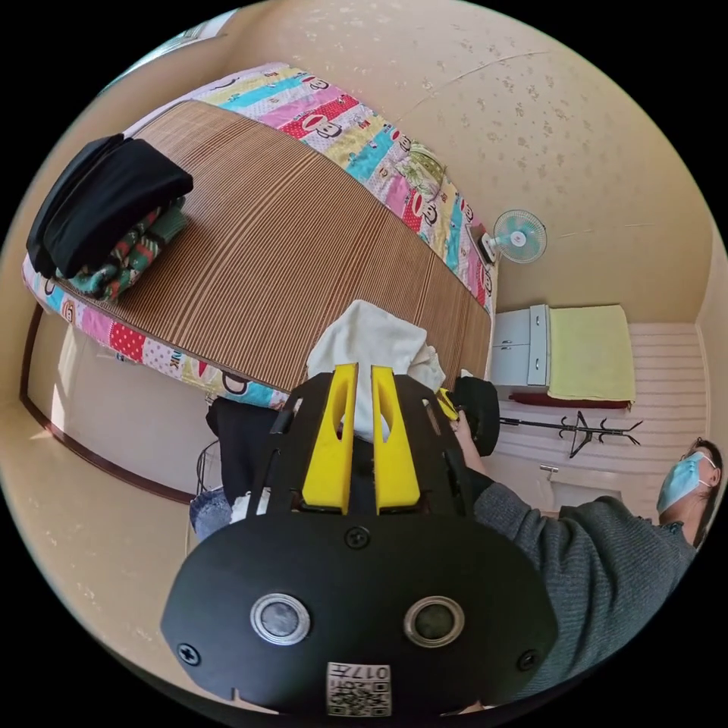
<question>For this photo, is the spot at pixel 200,455 or the spot at pixel 265,309 closer to the camera?</question>
<answer>The spot at pixel 265,309.</answer>
<question>Let me know how far beyond the spot at pixel 272,290 the spot at pixel 534,287 sits along the viewing direction. In cm, please.</question>
<answer>108.4 centimetres.</answer>
<question>Along the viewing direction, how far away is the spot at pixel 214,331? In cm, please.</question>
<answer>39.0 centimetres.</answer>
<question>Camera-to-spot at pixel 209,328 range? In cm, please.</question>
<answer>38.3 centimetres.</answer>
<question>Let me know the depth of the spot at pixel 242,318. In cm, please.</question>
<answer>42.7 centimetres.</answer>
